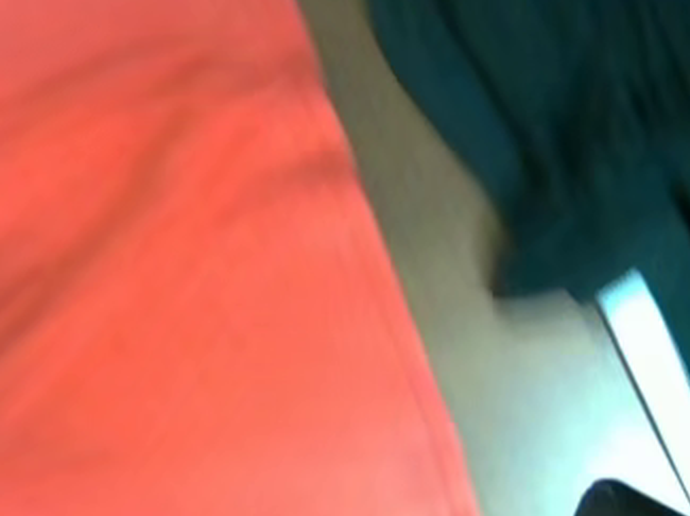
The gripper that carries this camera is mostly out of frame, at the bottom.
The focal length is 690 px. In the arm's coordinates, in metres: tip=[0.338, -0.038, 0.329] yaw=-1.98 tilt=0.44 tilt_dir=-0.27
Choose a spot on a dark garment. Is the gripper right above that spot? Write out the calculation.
Dark garment: pixel (648, 79)
Going straight down, the gripper lands at: (287, 320)
Offset right in the image ~ 0.214 m
Offset up in the image ~ 0.145 m
Image right, in the arm's axes = (cos(yaw), sin(yaw)) = (cos(-1.98), sin(-1.98)) = (-0.398, -0.917)
Image up, in the arm's axes = (-sin(yaw), cos(yaw)) = (0.917, -0.398)
Move = offset right * image right + offset up * image up = 0.214 * (-0.398, -0.917) + 0.145 * (0.917, -0.398) = (0.048, -0.254) m
Goal = tip + move = (0.338, -0.038) + (0.048, -0.254) = (0.386, -0.292) m
Distance to move = sqrt(0.048**2 + (-0.254)**2) = 0.258 m
Lined up (within 0.02 m)? 0.258 >= 0.02, so no
